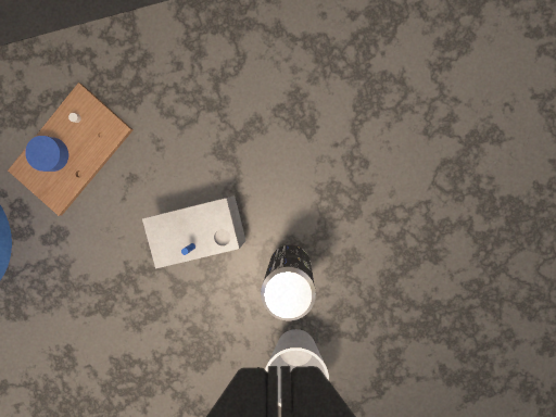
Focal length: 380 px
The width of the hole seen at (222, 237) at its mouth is 1.9cm.
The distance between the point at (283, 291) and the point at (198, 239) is 13.2cm.
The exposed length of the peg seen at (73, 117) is 0.8cm.
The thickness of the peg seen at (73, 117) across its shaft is 1.1cm.
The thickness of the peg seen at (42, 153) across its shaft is 4.4cm.
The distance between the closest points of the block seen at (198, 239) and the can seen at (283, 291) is 3.8cm.
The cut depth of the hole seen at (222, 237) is 0.9cm.
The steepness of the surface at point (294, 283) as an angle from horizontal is 0 deg.
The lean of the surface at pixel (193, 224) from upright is 90 deg.
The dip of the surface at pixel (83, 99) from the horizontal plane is 0 deg.
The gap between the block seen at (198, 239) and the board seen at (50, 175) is 9.6cm.
